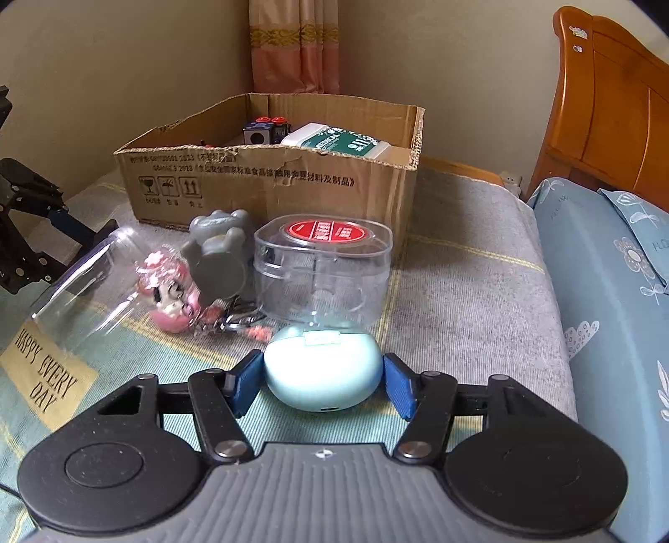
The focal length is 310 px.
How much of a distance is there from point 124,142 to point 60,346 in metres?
0.456

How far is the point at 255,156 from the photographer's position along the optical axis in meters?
0.189

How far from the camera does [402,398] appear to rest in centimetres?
10.3

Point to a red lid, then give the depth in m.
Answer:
[326,231], 0.146 m

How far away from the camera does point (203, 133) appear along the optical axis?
0.327 m

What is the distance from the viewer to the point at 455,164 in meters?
0.383

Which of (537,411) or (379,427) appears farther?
(379,427)

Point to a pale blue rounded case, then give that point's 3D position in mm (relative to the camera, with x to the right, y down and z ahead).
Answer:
(324, 369), at (0, 33, 122)

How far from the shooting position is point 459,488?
4.2cm

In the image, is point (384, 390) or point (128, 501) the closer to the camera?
point (128, 501)

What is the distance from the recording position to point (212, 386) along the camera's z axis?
0.284ft

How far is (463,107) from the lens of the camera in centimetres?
85.3

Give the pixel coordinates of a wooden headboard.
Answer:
[606,109]

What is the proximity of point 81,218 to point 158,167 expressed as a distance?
0.164m

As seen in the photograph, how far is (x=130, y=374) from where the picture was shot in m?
0.155

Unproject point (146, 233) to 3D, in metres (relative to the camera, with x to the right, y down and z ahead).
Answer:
(-0.166, -0.049, 0.254)

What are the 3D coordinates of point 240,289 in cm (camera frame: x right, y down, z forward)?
(-4.9, 0.2, 17.9)

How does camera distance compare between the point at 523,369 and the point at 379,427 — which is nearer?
the point at 379,427

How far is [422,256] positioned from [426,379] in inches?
6.17

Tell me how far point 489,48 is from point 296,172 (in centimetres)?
101.5
